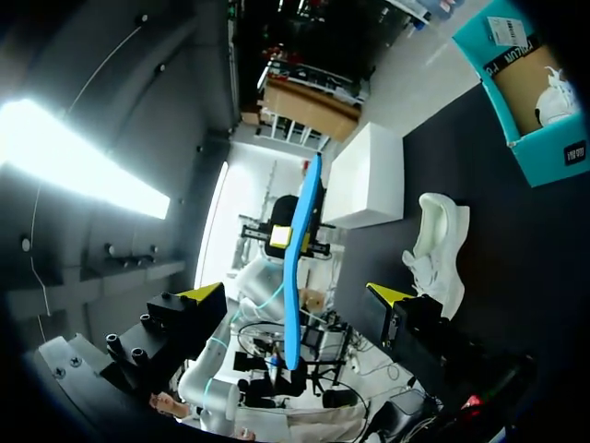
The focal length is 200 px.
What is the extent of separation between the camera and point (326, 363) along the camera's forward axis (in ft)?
5.423

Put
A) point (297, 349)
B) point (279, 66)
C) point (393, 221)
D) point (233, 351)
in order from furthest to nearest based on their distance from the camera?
1. point (233, 351)
2. point (279, 66)
3. point (393, 221)
4. point (297, 349)

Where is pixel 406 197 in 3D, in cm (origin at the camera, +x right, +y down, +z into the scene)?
(33.9, -6.4, 53.6)

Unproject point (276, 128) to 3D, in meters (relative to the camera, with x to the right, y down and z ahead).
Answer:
(-0.542, -2.352, 4.783)

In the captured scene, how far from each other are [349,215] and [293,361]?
510mm

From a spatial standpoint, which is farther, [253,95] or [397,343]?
[253,95]

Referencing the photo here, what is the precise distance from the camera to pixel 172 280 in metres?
4.363

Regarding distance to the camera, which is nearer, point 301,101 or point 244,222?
point 244,222

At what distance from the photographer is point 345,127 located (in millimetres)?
3282

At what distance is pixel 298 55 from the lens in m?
2.636

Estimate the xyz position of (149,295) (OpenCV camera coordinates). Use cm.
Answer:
(-332.4, 176.8, 323.8)

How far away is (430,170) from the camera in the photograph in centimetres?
43.6

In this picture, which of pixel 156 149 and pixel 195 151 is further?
pixel 195 151

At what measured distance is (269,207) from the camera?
4.570m

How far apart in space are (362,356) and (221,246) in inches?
164.15

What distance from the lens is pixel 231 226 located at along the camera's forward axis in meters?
4.773

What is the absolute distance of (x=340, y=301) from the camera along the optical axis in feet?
2.613

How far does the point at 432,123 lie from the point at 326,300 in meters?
2.555

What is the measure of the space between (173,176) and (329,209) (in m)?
4.144

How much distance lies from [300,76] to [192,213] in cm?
410.2

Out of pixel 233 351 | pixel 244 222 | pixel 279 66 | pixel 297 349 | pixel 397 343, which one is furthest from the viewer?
pixel 233 351

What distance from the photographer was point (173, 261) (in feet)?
13.013

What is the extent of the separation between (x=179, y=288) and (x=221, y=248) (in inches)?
68.62
